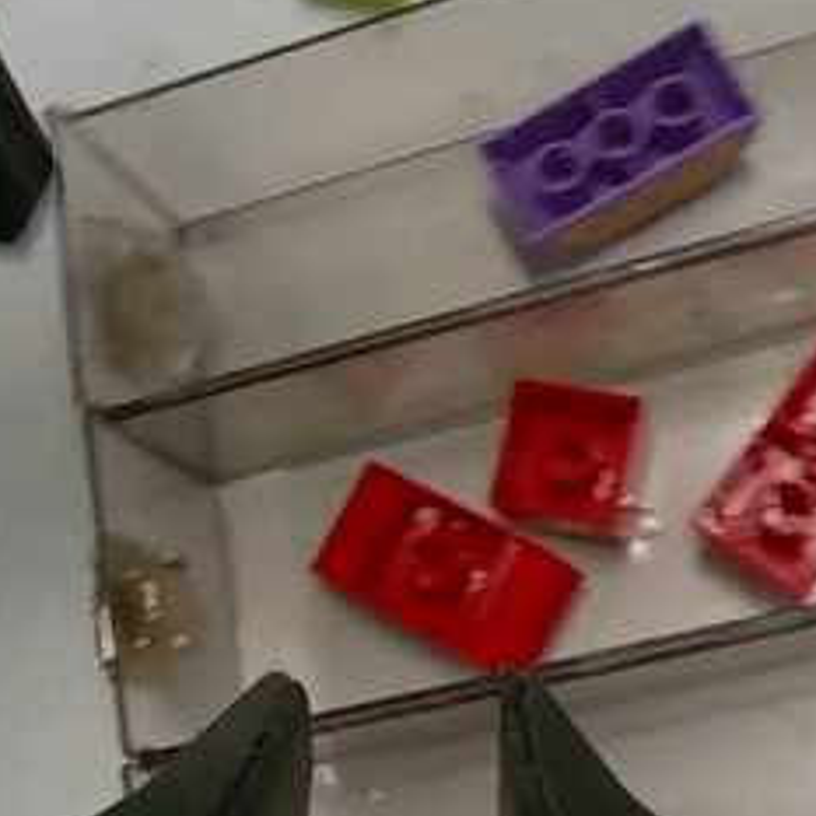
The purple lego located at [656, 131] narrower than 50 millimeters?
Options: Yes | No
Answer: Yes
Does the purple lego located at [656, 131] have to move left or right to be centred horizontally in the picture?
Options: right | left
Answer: left
